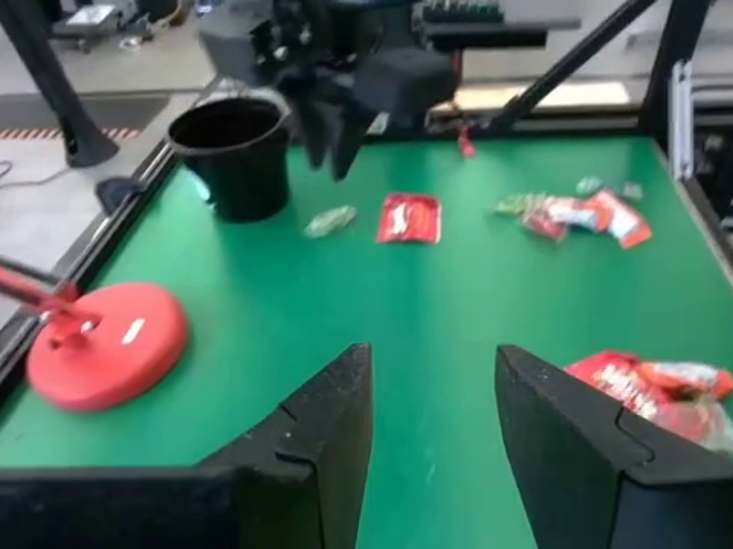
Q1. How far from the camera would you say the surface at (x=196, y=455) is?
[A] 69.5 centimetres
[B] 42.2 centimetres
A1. B

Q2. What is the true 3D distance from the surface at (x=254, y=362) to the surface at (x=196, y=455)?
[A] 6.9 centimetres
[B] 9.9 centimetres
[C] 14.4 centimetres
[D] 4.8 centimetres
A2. B

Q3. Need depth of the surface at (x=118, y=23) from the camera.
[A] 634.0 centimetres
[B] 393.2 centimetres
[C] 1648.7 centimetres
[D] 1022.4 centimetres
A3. B

